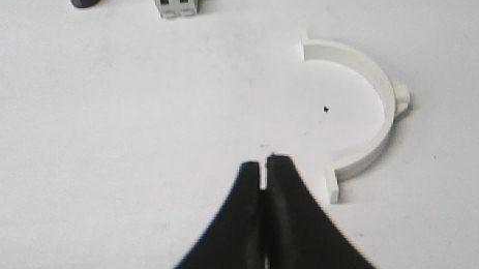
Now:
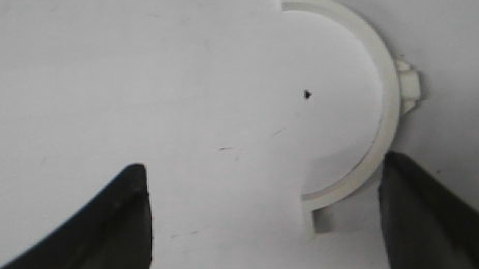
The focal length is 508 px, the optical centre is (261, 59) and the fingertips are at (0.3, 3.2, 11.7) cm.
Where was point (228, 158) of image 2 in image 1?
[265, 152]
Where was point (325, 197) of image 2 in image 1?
[343, 159]
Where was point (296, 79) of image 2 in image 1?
[317, 100]
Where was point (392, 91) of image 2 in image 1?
[389, 98]
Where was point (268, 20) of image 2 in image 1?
[295, 66]
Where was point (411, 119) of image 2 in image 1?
[406, 123]
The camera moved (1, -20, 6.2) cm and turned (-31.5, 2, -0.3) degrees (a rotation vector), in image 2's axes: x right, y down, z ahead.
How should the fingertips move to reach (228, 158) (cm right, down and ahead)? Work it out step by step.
Same point in image 1: (265, 152)
Lens distortion: small
Without the rotation = (265, 152) rotated by (31.5, -2, 0.3) degrees = (247, -137)
Parallax in y = -137 − 158 = -295 px
Pixels from centre = -137 − 59 = -196 px
Depth = (focal length × move down − pixels from centre × move ahead) ÷ parallax = (508 × (-20) − (-196) × 6.2) ÷ (-295) = (-10160 − (-1215.2)) ÷ (-295) = -8944.8 ÷ (-295) = 30.3 cm
Right of the camera = (x − centre x) × depth ÷ focal length = (228 − 261) × 30.3 ÷ 508 = -2.0 cm
Down from the camera = (y − centre y) × depth ÷ focal length = (158 − 59) × 30.3 ÷ 508 = 5.9 cm
From the fingertips = (right, down, depth) − fingertips = (-2.0, 5.9, 30.3) − (0.3, 3.2, 11.7) = (-2.3, 2.7, 18.6) cm
Between the fingers? no
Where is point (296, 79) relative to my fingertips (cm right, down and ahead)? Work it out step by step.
Same point in image 1: (317, 100)
Lens distortion: small
Without the rotation = (317, 100) rotated by (31.5, -2, 0.3) degrees = (305, -198)
Parallax in y = -198 − 79 = -277 px
Pixels from centre = -198 − 59 = -257 px
Depth = (focal length × move down − pixels from centre × move ahead) ÷ parallax = (508 × (-20) − (-257) × 6.2) ÷ (-277) = (-10160 − (-1593.4)) ÷ (-277) = -8566.6 ÷ (-277) = 30.9 cm
Right of the camera = (x − centre x) × depth ÷ focal length = (296 − 261) × 30.9 ÷ 508 = 2.1 cm
Down from the camera = (y − centre y) × depth ÷ focal length = (79 − 59) × 30.9 ÷ 508 = 1.2 cm
From the fingertips = (right, down, depth) − fingertips = (2.1, 1.2, 30.9) − (0.3, 3.2, 11.7) = (1.8, -2.0, 19.2) cm
Between the fingers? no
